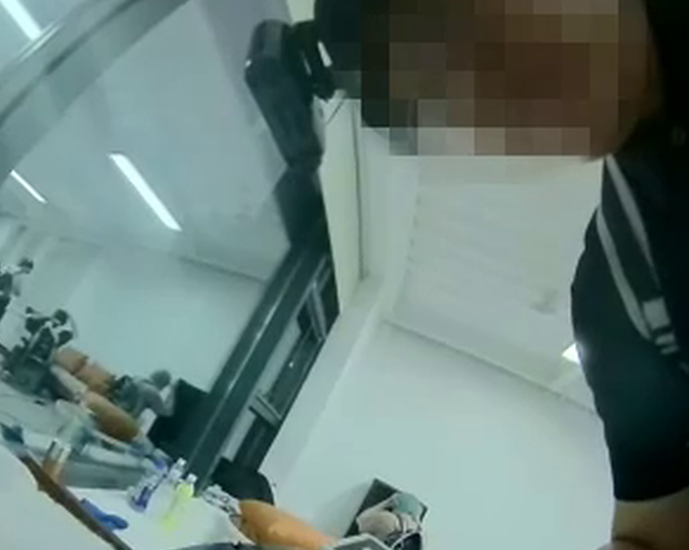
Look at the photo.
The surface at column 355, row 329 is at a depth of 301 centimeters.
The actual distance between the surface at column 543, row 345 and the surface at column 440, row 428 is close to 127 centimeters.
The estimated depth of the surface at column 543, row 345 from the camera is 341 centimeters.
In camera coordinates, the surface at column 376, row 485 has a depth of 287 centimeters.
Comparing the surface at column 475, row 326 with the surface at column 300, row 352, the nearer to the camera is the surface at column 300, row 352.
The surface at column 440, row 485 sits 308 centimeters from the camera.
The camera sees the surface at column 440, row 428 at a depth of 337 centimeters.
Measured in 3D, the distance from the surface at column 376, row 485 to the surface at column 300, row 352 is 139 centimeters.
